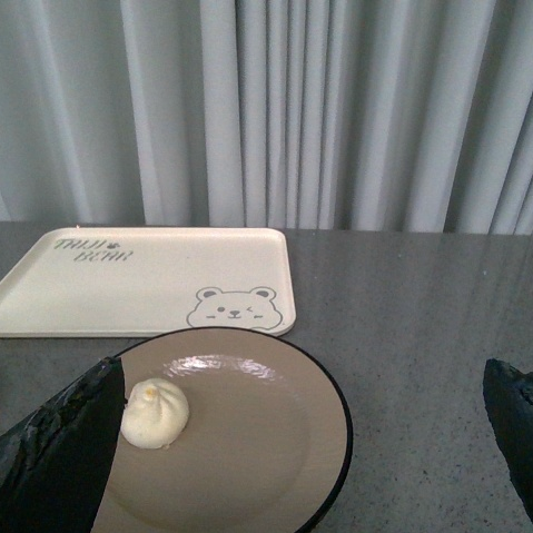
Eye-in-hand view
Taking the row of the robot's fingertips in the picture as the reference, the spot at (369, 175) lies above it.
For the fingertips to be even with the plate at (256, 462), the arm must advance 14 cm.
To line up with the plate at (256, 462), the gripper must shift left.
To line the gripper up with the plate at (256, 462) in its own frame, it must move 23 cm down.
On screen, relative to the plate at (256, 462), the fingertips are higher.
